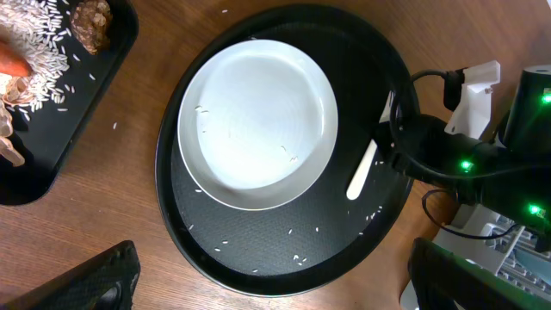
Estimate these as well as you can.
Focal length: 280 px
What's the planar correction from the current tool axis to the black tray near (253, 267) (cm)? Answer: 3.1cm left and 22.2cm down
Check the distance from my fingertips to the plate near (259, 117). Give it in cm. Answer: Around 23.9cm
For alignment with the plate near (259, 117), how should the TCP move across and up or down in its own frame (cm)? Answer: 2.0cm left and 3.0cm down
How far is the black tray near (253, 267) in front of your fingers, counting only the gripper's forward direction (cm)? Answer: Around 19.5cm
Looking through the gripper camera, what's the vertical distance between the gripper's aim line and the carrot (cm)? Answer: 4.0cm up
